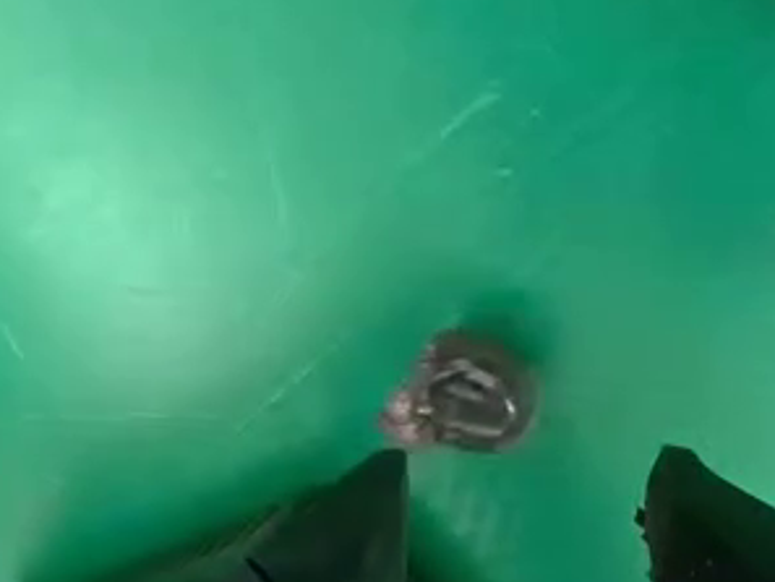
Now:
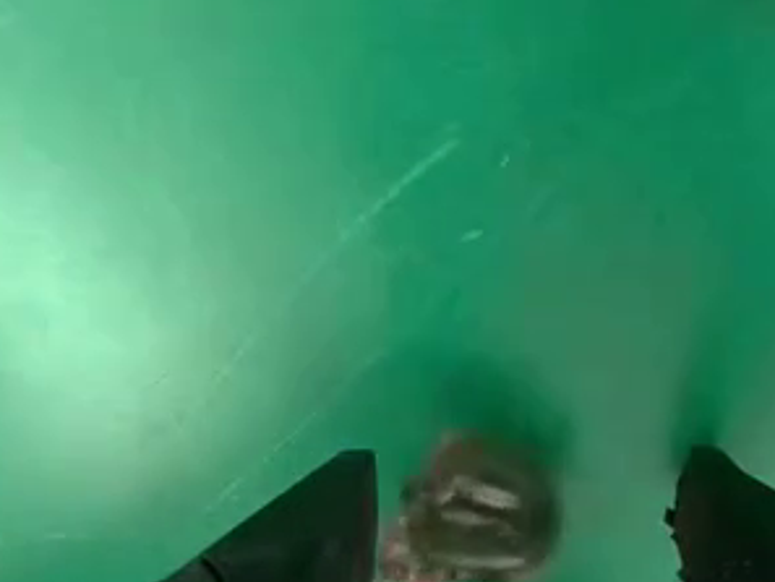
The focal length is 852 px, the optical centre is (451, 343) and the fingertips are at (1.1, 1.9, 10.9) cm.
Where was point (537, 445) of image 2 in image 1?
[535, 346]
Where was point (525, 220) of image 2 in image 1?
[545, 161]
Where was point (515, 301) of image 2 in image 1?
[531, 226]
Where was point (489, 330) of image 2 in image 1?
[507, 250]
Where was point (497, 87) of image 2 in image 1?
[529, 54]
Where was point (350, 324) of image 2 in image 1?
[399, 238]
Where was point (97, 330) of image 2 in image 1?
[197, 238]
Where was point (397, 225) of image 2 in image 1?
[444, 160]
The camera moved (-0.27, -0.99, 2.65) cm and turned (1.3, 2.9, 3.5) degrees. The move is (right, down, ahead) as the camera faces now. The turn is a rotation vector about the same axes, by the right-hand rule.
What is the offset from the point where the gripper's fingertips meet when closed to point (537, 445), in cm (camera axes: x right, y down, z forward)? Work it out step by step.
Match in image 1: (535, 346)
Lens distortion: small
Corrected for the turn = (535, 346) rotated by (-1.3, -2.9, -3.5) degrees = (492, 361)
Shift in y = 361 - 445 = -84 px
Pixels from centre = 361 - 343 = 18 px
Depth = (focal length · move down - pixels from centre · move ahead) / shift = (852 · (-0.99) - 18 · 2.65) / (-84) = (-843.48 - 47.7) / (-84) = -891.18 / (-84) = 10.6 cm
Right of the camera = (x - centre x) · depth / focal length = (537 - 451) · 10.6 / 852 = 1.1 cm
Down from the camera = (y - centre y) · depth / focal length = (445 - 343) · 10.6 / 852 = 1.3 cm
Offset = (right, down, depth) - fingertips = (1.1, 1.3, 10.6) - (1.1, 1.9, 10.9) = (0.0, -0.6, -0.3) cm
If I closed now, would that point be between the fingertips? yes
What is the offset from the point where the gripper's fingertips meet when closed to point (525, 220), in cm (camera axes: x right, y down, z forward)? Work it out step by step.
Match in image 1: (545, 161)
Lens distortion: small
Corrected for the turn = (545, 161) rotated by (-1.3, -2.9, -3.5) degrees = (491, 178)
Shift in y = 178 - 220 = -42 px
Pixels from centre = 178 - 343 = -165 px
Depth = (focal length · move down - pixels from centre · move ahead) / shift = (852 · (-0.99) - (-165) · 2.65) / (-42) = (-843.48 - (-437.25)) / (-42) = -406.23 / (-42) = 9.7 cm
Right of the camera = (x - centre x) · depth / focal length = (525 - 451) · 9.7 / 852 = 0.8 cm
Down from the camera = (y - centre y) · depth / focal length = (220 - 343) · 9.7 / 852 = -1.4 cm
Offset = (right, down, depth) - fingertips = (0.8, -1.4, 9.7) - (1.1, 1.9, 10.9) = (-0.3, -3.3, -1.2) cm
If I closed now, would that point be between the fingertips? no
